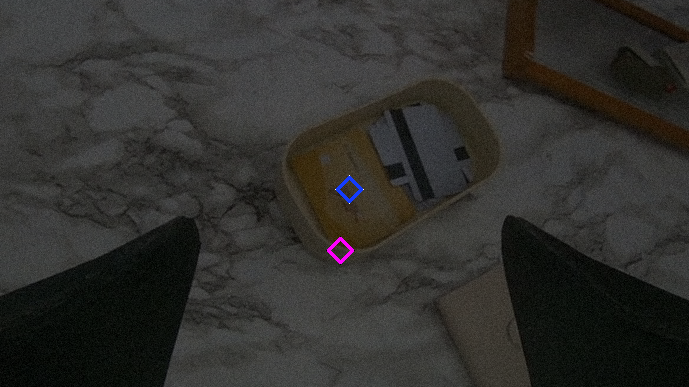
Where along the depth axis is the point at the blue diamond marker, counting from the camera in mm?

403 mm

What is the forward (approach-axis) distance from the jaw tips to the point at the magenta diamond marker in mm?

95 mm

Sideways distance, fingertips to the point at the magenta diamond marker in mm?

left: 14 mm

